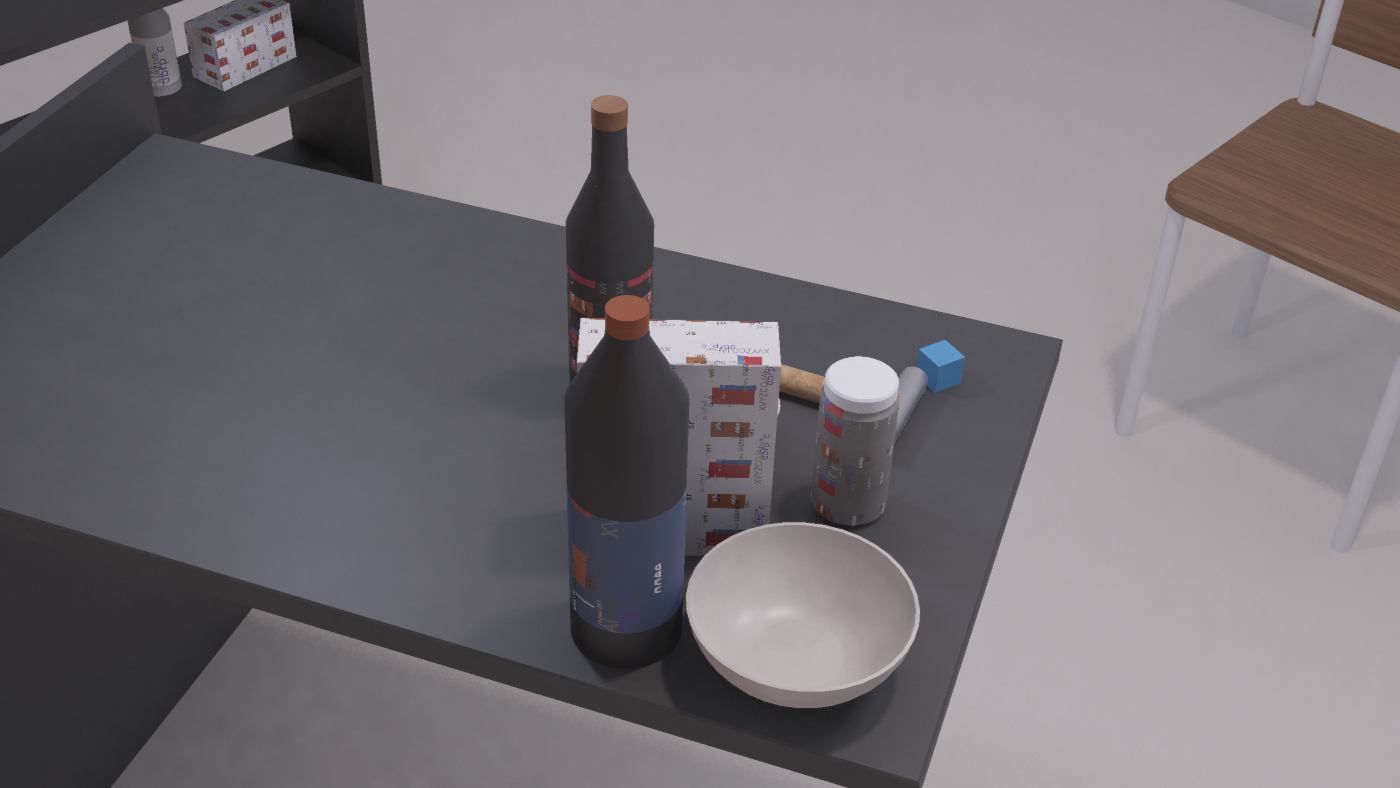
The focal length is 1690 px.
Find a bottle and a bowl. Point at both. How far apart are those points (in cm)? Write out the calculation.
Bottle: pixel (626, 494), depth ≈ 119.0 cm
Bowl: pixel (802, 613), depth ≈ 134.8 cm
Offset in the image plane ≈ 16.9 cm
Depth offset = 134.8 - 119.0 = 15.8 cm
Total distance = sqrt(offset in the image plane^2 + depth offset^2) = sqrt(16.9^2 + 15.8^2) = 23.1 cm
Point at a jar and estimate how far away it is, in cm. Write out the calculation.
Pixel: (855, 440)
Opposite edges: (816, 436), (893, 446)
Span in pixels = sqrt((893 - 816)^2 + (446 - 436)^2) = 78 px
Physical span ≈ 6.3 cm
Depth = focal length * physical span / span in pixels = 1690 * 6.3 / 78 = 136.5 cm
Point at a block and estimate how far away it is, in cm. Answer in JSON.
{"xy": [941, 365], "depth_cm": 156.4}
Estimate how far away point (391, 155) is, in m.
3.363
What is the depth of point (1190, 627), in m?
2.421
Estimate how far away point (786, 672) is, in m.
1.301
